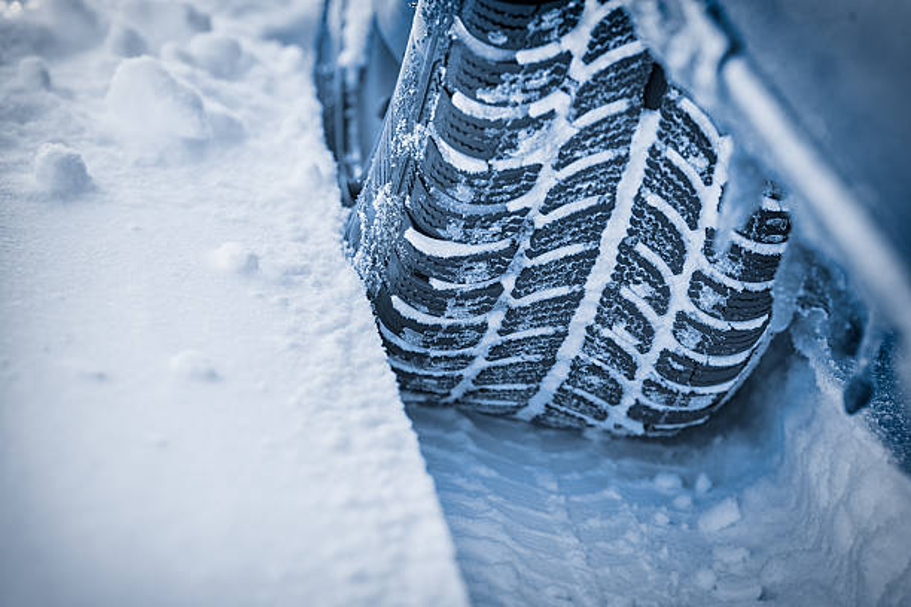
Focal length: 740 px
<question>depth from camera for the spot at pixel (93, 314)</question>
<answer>33.8 cm</answer>
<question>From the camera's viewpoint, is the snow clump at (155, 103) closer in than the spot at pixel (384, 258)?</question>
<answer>No</answer>
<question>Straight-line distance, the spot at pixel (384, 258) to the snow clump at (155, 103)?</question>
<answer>20.1 cm</answer>
